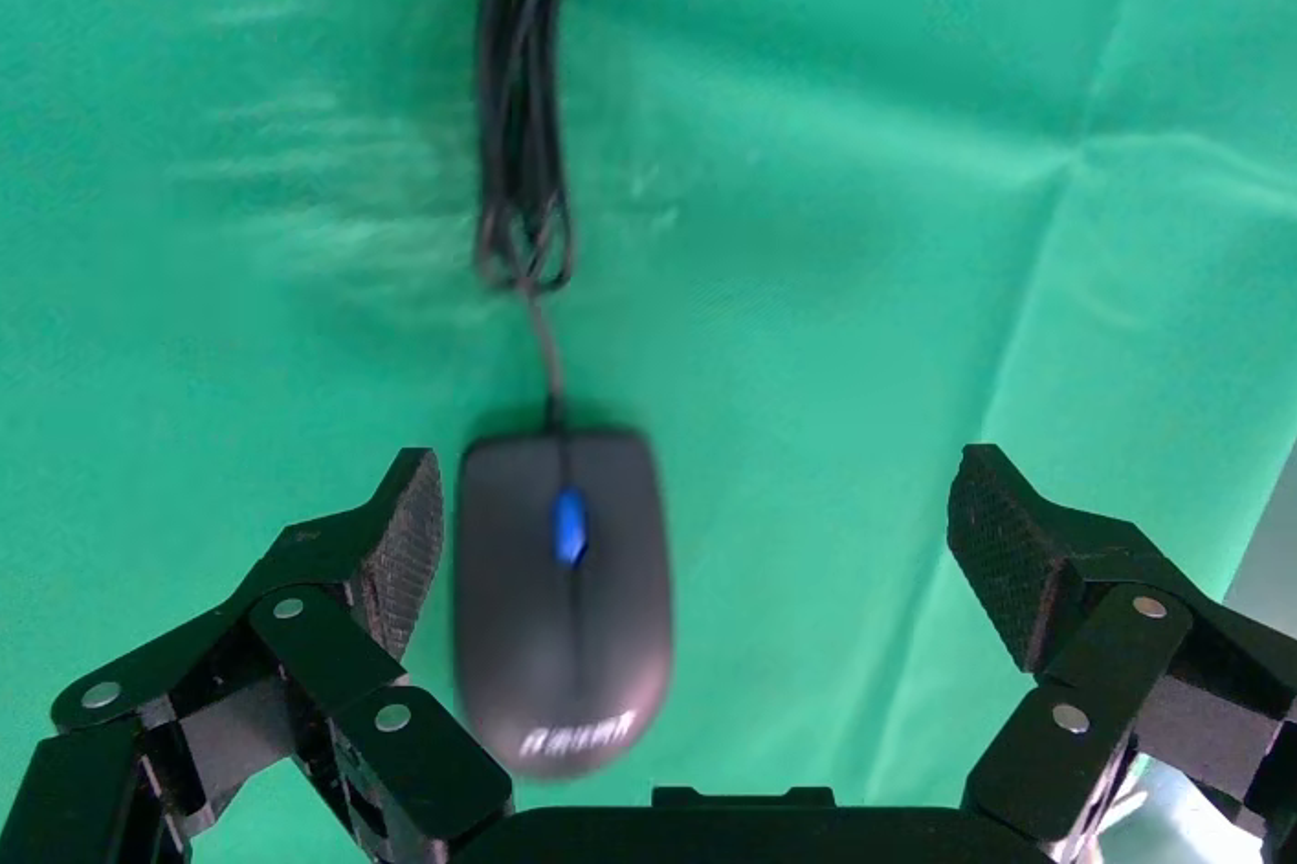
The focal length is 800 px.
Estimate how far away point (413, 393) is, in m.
0.182
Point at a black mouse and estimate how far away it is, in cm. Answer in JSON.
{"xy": [560, 516], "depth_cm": 18.7}
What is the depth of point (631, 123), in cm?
17.9
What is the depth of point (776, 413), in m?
0.214
